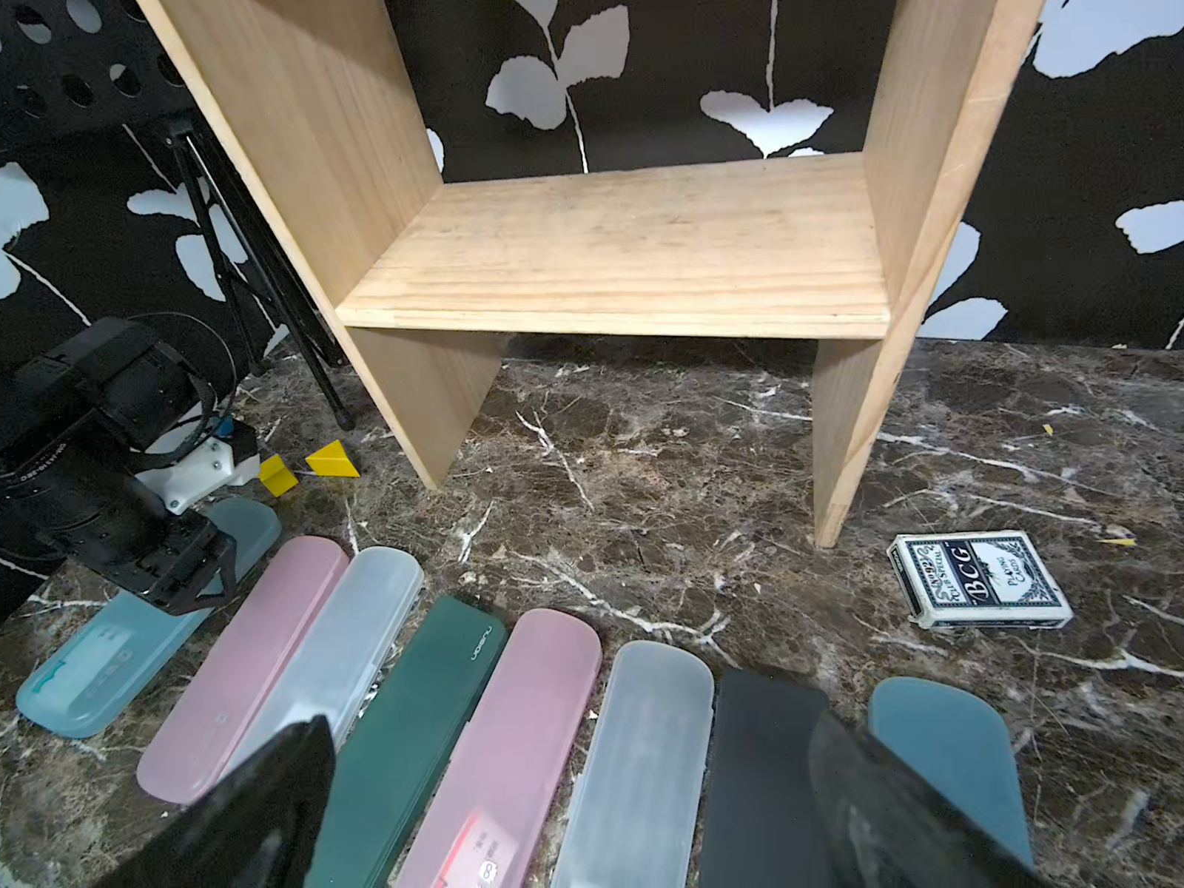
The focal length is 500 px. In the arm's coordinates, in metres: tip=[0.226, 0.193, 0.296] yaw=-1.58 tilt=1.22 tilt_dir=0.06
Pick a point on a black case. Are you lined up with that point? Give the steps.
Black case: pixel (756, 769)
Going straight down, the gripper lands: below the image
Gap right in the image ~ 0.068 m
Gap up in the image ~ 0.052 m
Image right, in the arm's axes = (cos(yaw), sin(yaw)) = (cos(-1.58), sin(-1.58)) = (-0.009, -1.000)
Image up, in the arm's axes = (-sin(yaw), cos(yaw)) = (1.000, -0.009)
Move = gap right * image right + gap up * image up = 0.068 * (-0.009, -1.000) + 0.052 * (1.000, -0.009) = (0.051, -0.068) m
New position = tip + move = (0.226, 0.193) + (0.051, -0.068) = (0.277, 0.125) m
Length of the move = sqrt(0.051**2 + (-0.068)**2) = 0.085 m
Lined up (within 0.02 m)? 0.085 >= 0.02, so no
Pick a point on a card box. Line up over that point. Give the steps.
Card box: pixel (980, 579)
Going straight down, the gripper lands: below the image
Gap right in the image ~ 0.253 m
Gap up in the image ~ 0.160 m
Image right, in the arm's axes = (cos(yaw), sin(yaw)) = (cos(-1.58), sin(-1.58)) = (-0.009, -1.000)
Image up, in the arm's axes = (-sin(yaw), cos(yaw)) = (1.000, -0.009)
Move = gap right * image right + gap up * image up = 0.253 * (-0.009, -1.000) + 0.160 * (1.000, -0.009) = (0.158, -0.254) m
New position = tip + move = (0.226, 0.193) + (0.158, -0.254) = (0.384, -0.061) m
Length of the move = sqrt(0.158**2 + (-0.254)**2) = 0.299 m
Lined up to begin with (within 0.02 m)? 0.299 >= 0.02, so no
